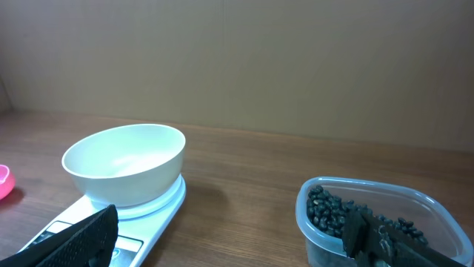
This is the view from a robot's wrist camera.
Input: Going 8.3 cm along the direction the fingers point: short of the white scale located at 144,218 still? Write 1 for yes and 0 for no.
Output: 1
Input: How far from the tips of my gripper is the white bowl located at 122,163?
Output: 36.2 cm
Input: In this wrist-cam shot, is the white scale located at 144,218 on the left or the right side of the fingers?
Output: Left
